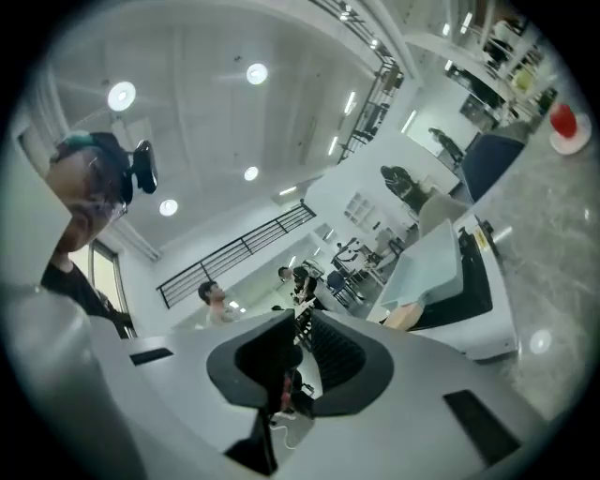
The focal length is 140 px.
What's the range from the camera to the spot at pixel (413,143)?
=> roughly 2.31 meters
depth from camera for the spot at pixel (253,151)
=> roughly 4.70 meters
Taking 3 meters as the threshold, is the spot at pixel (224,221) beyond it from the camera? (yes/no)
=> yes
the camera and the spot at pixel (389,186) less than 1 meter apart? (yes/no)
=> no
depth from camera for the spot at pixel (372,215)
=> roughly 3.91 meters
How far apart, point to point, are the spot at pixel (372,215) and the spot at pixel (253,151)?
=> roughly 4.80 meters
